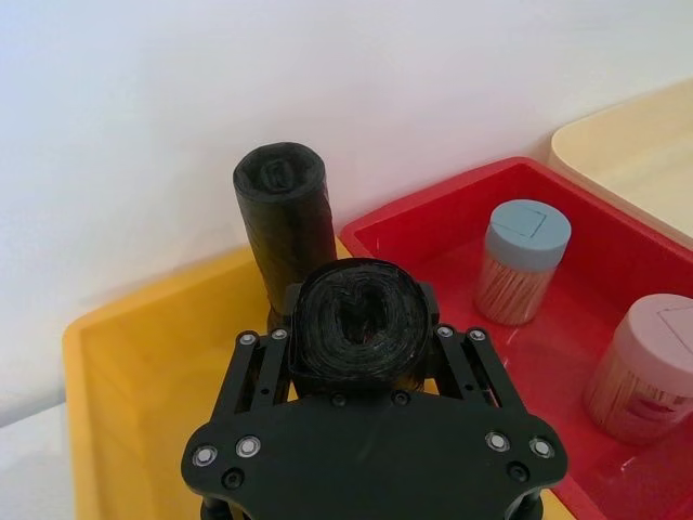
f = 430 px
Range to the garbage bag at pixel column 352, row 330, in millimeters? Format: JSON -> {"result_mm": 150}
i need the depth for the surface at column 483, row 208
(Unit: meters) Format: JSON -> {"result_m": 0.369}
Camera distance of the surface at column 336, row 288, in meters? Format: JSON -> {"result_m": 0.156}
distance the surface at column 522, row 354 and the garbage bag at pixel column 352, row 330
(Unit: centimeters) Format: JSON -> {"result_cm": 20.6}
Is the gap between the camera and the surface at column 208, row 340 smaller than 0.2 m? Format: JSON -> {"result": false}
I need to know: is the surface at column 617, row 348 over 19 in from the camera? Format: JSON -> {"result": false}
